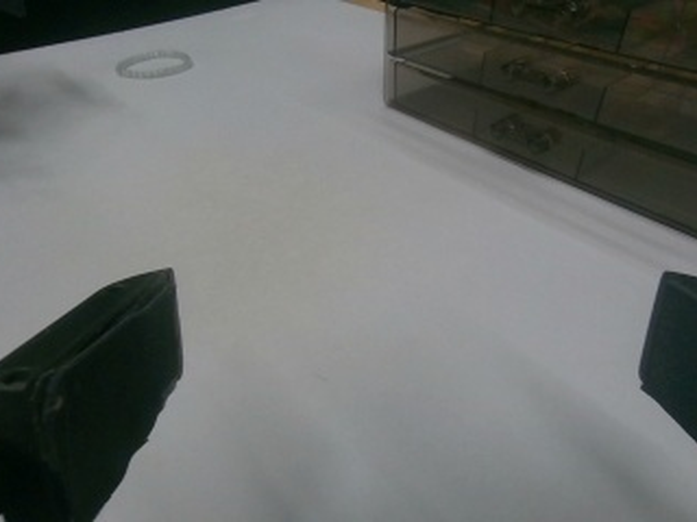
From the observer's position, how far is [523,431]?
15.4 cm

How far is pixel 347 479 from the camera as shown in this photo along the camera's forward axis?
0.479ft

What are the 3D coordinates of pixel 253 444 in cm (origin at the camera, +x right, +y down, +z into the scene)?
(-3.1, 6.1, 15.6)

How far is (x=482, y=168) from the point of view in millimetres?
277

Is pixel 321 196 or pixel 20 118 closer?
pixel 321 196

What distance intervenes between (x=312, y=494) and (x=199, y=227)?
153 millimetres

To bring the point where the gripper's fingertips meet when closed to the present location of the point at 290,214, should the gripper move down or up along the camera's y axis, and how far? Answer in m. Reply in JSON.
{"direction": "up", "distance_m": 0.033}

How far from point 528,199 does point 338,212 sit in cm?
10.2

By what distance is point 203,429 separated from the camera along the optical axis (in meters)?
0.161

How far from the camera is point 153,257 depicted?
0.757ft

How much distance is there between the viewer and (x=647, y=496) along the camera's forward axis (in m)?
0.136

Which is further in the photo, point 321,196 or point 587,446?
point 321,196

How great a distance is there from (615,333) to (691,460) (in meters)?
0.051

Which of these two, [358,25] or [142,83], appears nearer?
[142,83]

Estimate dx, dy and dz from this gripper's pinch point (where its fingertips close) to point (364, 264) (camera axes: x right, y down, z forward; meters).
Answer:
(-0.004, -0.007, 0.107)

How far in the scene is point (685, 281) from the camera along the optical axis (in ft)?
0.266

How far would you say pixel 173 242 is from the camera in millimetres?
239

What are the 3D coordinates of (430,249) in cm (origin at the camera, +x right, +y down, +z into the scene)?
(3.9, -0.6, 22.5)

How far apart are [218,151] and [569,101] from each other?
8.26 inches

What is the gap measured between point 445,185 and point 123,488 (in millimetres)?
205

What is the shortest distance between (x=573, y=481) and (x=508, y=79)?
20.8cm

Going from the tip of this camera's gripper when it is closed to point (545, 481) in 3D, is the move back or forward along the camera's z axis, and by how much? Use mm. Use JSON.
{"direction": "forward", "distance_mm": 29}

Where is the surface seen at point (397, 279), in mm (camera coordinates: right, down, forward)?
(22, 8, 211)

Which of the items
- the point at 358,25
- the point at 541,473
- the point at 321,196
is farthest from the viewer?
the point at 358,25

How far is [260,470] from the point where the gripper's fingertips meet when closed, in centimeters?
8.0

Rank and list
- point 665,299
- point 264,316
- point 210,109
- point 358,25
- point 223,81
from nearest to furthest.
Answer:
point 665,299 → point 264,316 → point 210,109 → point 223,81 → point 358,25

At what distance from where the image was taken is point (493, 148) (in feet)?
0.943
